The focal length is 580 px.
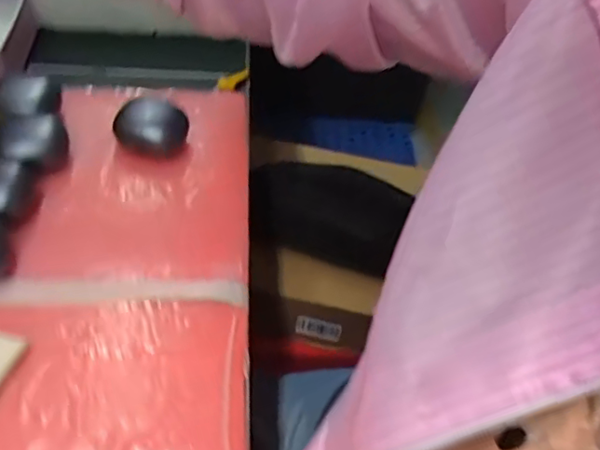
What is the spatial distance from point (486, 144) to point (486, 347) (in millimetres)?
71

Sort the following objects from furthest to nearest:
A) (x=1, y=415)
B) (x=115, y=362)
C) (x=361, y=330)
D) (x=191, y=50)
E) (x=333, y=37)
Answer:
(x=361, y=330)
(x=191, y=50)
(x=333, y=37)
(x=115, y=362)
(x=1, y=415)

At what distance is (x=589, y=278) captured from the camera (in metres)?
0.212

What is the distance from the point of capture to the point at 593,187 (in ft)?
0.695

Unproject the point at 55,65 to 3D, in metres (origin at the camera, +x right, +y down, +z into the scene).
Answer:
(-0.225, -0.146, 0.516)

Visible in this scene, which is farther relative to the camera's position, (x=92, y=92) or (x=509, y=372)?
(x=92, y=92)

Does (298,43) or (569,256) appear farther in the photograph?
(298,43)

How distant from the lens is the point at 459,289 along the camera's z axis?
0.708 feet

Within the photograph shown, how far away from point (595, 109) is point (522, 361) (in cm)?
8.8

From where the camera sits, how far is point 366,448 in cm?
21.5

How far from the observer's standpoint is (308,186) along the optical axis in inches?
27.02

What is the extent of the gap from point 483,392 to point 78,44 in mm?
505

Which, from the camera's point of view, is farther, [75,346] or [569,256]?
[75,346]

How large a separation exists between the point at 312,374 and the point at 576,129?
0.376 meters

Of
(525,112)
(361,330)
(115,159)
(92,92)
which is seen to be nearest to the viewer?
(525,112)

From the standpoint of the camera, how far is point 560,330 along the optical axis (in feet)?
0.700

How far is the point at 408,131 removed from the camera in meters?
1.607

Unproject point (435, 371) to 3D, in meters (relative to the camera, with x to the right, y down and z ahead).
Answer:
(0.048, 0.053, 0.214)

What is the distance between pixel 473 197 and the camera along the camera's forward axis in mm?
214

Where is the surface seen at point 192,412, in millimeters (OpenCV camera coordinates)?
(-60, 105, 311)

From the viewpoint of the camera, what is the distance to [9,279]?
0.350 metres

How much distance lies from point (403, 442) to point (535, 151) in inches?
4.36

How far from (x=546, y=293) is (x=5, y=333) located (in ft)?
0.933
